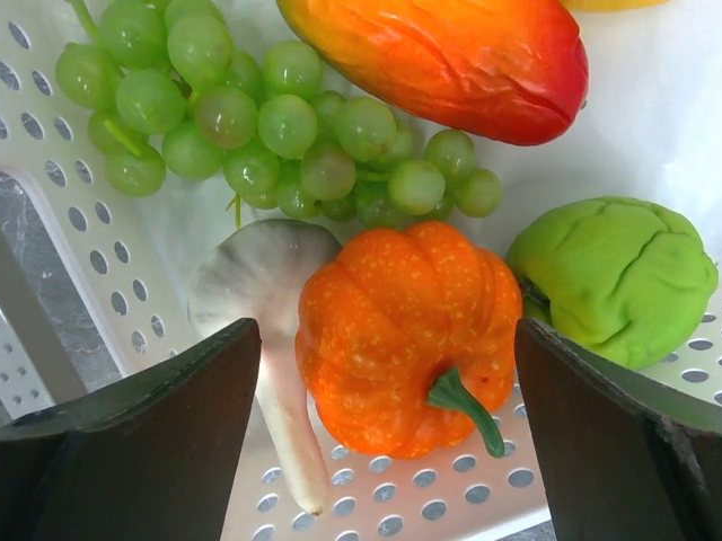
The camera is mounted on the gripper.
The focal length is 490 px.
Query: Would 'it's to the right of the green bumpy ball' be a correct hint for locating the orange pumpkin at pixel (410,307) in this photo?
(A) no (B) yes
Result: A
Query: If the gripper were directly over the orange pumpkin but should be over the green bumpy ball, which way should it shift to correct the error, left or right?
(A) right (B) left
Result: A
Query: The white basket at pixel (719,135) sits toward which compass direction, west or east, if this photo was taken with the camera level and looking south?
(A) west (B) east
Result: A
